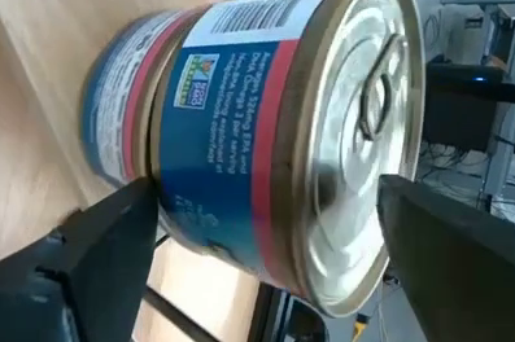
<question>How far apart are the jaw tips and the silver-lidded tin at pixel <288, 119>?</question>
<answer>Something like 3 centimetres.</answer>
